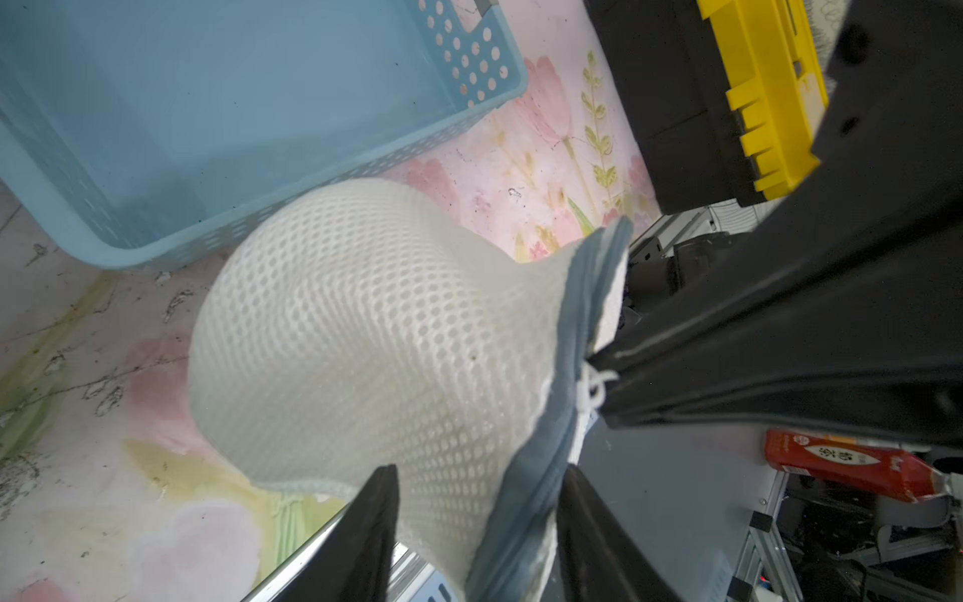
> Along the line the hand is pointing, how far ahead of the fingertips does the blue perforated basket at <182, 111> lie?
18.4 cm.
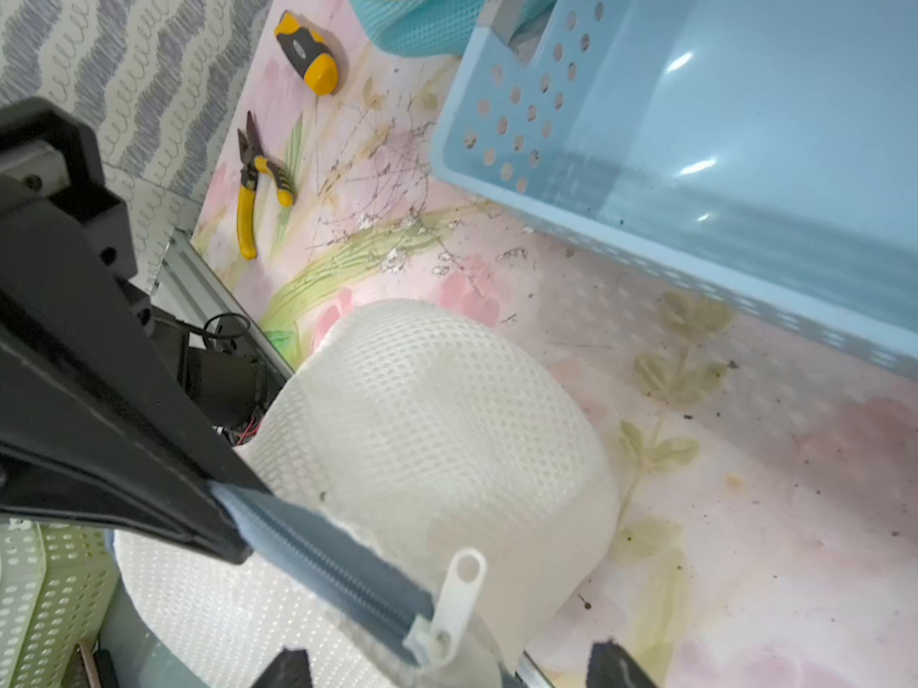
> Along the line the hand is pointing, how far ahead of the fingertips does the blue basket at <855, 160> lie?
15.4 cm.
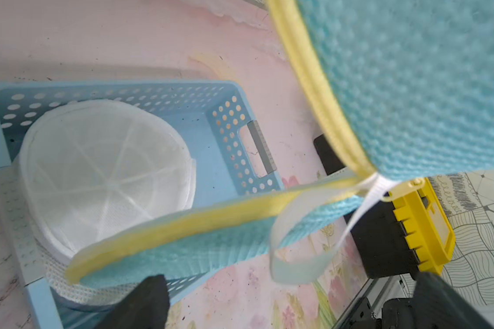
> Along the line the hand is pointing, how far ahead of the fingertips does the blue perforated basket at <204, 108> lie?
38.0 cm.
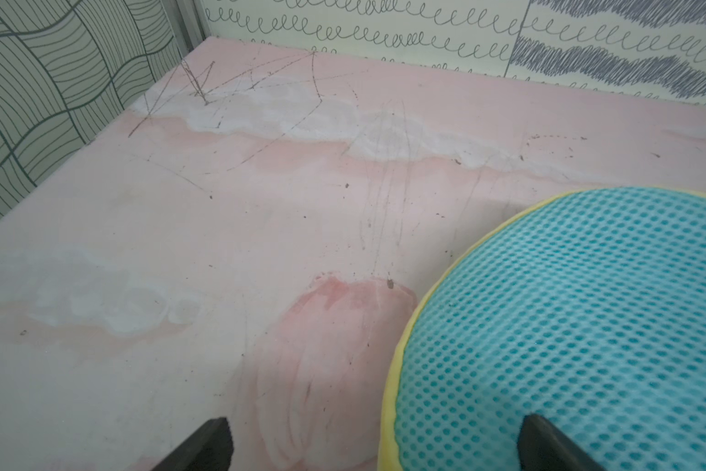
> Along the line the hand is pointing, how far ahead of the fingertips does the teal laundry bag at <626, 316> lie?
2.3 cm.
